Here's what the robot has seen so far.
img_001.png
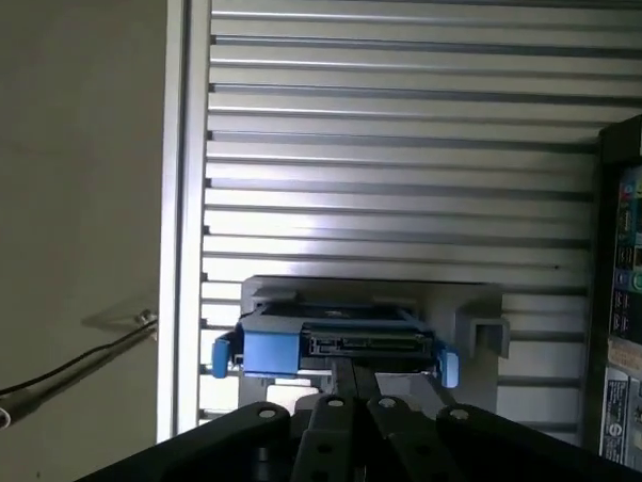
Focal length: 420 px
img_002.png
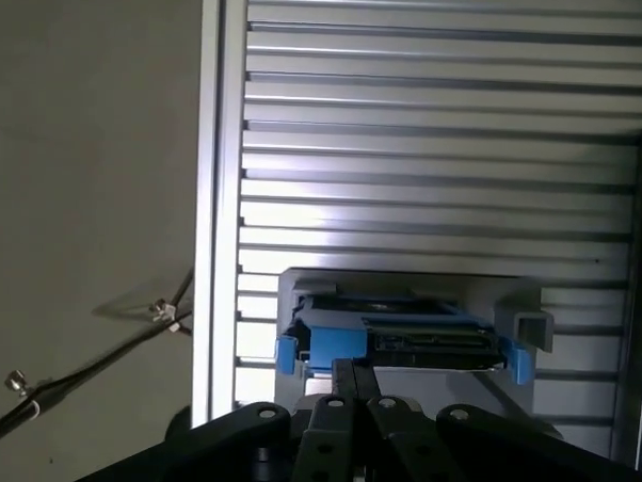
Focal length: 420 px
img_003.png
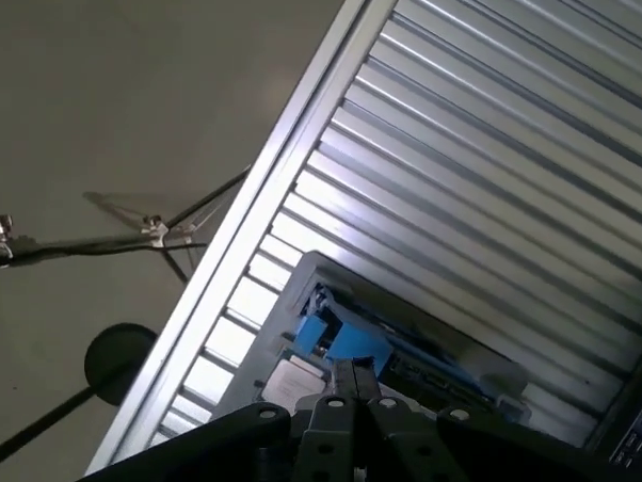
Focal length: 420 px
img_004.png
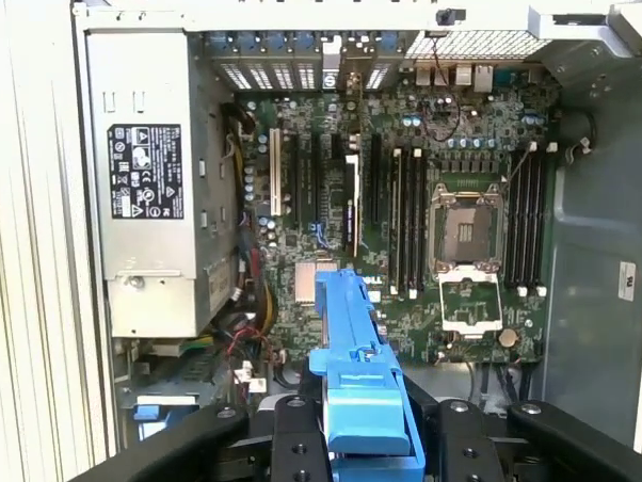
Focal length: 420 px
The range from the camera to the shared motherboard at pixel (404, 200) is 17.2 inches.
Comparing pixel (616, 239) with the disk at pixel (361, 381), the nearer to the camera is the disk at pixel (361, 381).
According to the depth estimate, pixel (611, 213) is 14.2 inches from the camera.
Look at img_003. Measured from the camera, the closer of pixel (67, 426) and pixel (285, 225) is pixel (285, 225).
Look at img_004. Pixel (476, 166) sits 17.0 inches from the camera.
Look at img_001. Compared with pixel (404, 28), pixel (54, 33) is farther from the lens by 33.0 inches.
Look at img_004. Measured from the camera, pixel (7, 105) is 17.9 inches away.
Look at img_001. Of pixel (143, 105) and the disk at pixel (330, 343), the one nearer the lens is the disk at pixel (330, 343).
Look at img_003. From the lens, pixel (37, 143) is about 46.8 inches away.
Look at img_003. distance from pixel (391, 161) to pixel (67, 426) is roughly 50.7 inches
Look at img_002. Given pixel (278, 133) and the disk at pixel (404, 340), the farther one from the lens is pixel (278, 133).
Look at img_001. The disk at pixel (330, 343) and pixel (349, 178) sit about 7.5 inches from each other.
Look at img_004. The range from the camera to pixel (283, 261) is 17.6 inches.
